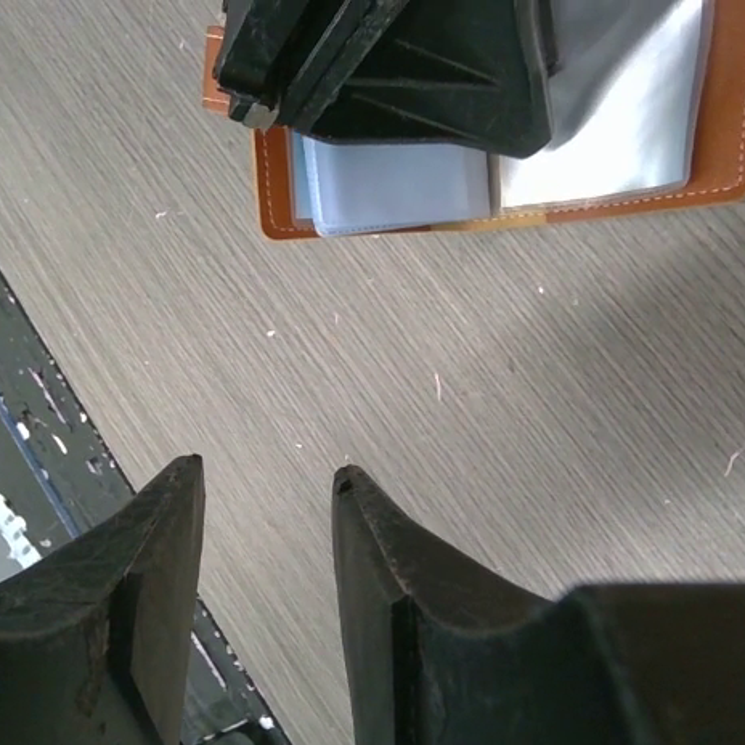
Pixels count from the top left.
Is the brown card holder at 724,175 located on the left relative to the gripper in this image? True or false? False
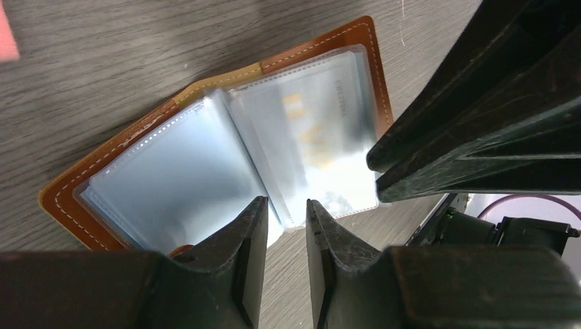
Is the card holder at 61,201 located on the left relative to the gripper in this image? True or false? True
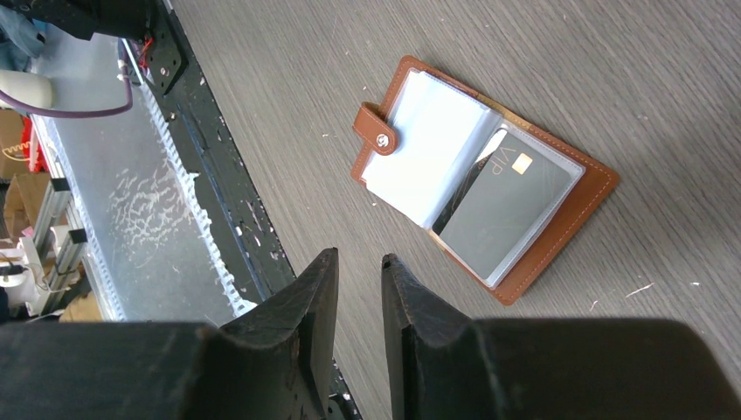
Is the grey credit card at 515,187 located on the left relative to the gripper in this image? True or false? False
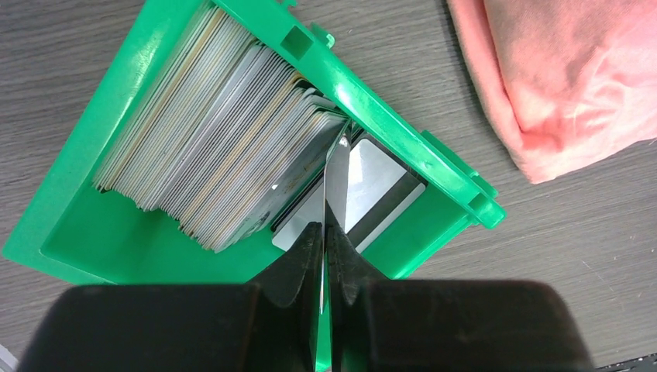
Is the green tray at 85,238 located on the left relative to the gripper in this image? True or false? True
